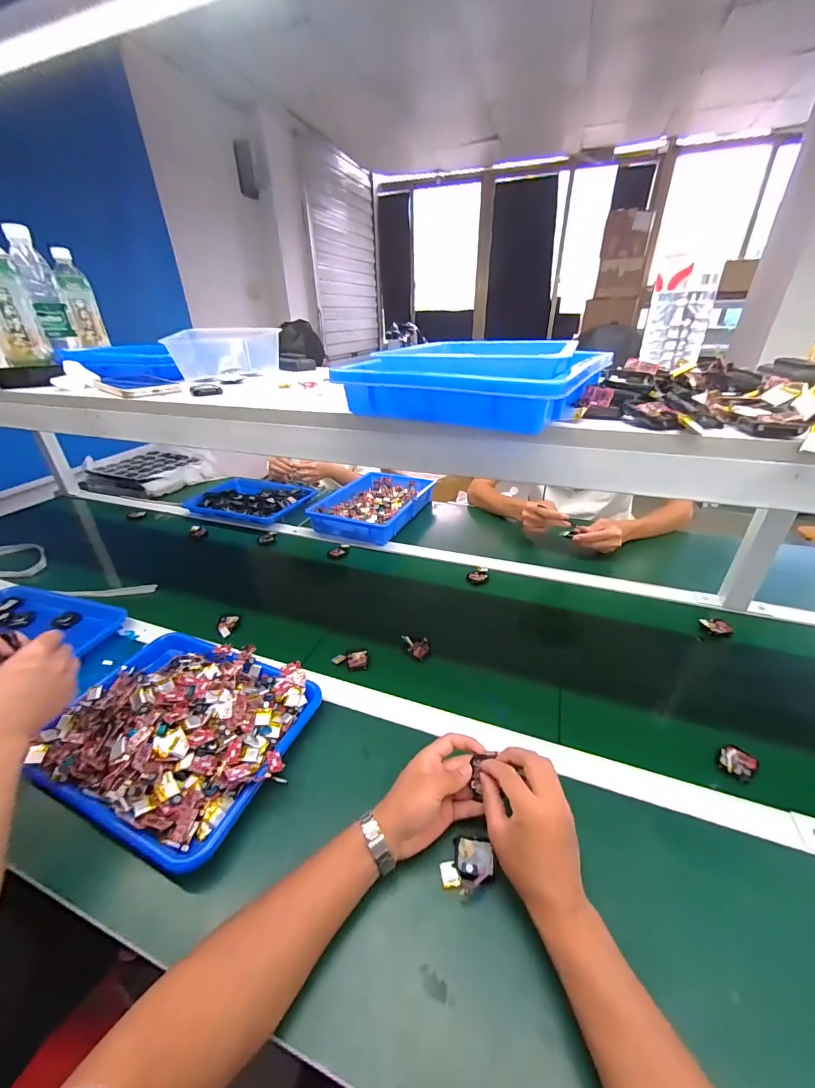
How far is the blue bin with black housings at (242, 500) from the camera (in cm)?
117.5
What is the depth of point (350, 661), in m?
0.669
